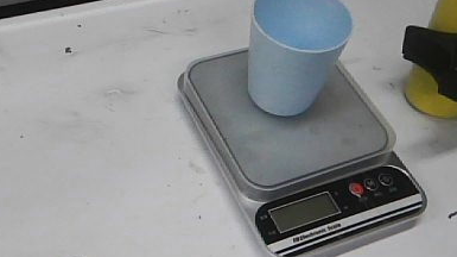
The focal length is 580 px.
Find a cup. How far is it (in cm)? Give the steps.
Location: (299, 24)
Edge pixels: (251, 28), (331, 69)
Size in the image = sqrt((331 - 251)^2 + (69 - 28)^2) = 90 px
Real size ≈ 6.7 cm
Distance = focal length * real size / size in the image = 580 * 6.7 / 90 = 43.2 cm
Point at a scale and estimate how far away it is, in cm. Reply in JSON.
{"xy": [321, 186], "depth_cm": 46.1}
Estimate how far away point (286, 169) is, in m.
0.450
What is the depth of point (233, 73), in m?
0.501
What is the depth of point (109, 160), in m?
0.479
